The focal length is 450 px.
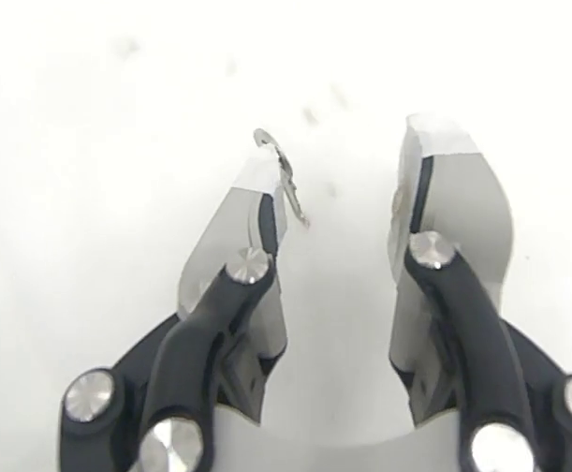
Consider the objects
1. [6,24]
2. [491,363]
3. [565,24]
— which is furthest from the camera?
[6,24]

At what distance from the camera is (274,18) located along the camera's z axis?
161 millimetres

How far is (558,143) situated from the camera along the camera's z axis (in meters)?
0.149

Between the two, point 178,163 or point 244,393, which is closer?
point 244,393

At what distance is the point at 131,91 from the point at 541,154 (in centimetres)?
15.1

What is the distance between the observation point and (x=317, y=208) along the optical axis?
0.506 feet

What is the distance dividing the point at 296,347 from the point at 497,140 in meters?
0.099

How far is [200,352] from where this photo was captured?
3.04 inches

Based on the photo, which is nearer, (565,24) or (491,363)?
(491,363)

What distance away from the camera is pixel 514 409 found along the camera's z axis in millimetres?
66

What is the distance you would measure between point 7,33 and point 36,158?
2.24 inches

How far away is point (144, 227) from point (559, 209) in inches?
5.61

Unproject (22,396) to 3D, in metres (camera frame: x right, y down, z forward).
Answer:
(-0.087, 0.053, 0.161)

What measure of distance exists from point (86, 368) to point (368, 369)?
92 mm

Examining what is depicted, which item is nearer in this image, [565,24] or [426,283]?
[426,283]

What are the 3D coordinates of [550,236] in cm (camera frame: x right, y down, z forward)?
(8.9, 0.1, 14.7)

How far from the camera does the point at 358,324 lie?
151 mm

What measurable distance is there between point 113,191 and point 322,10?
10.2 centimetres

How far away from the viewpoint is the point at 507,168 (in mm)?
150

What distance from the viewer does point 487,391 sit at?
2.67 inches

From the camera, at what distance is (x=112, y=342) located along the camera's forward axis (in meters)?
0.158

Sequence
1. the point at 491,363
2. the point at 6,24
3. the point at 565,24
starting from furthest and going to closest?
the point at 6,24, the point at 565,24, the point at 491,363

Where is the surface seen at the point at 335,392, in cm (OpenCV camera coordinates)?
(1.6, 4.9, 15.0)
